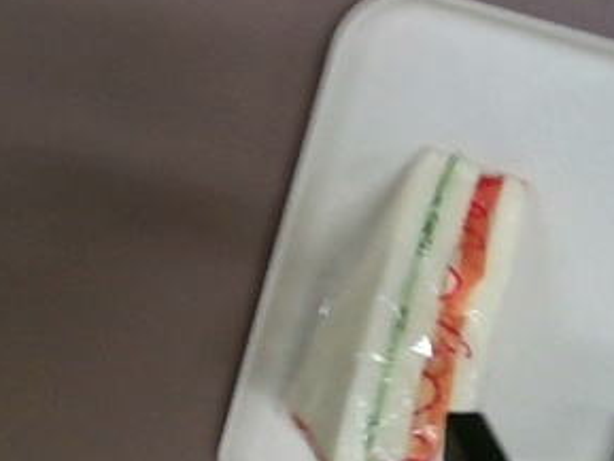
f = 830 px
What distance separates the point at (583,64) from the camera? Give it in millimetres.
351
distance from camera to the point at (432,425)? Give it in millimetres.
305
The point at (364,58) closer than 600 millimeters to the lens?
yes
